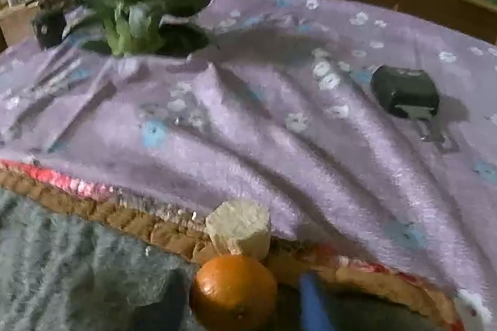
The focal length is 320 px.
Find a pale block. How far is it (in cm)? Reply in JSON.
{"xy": [239, 228], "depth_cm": 13.1}
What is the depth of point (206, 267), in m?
0.12
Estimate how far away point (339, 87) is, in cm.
24.6
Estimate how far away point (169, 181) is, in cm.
18.2
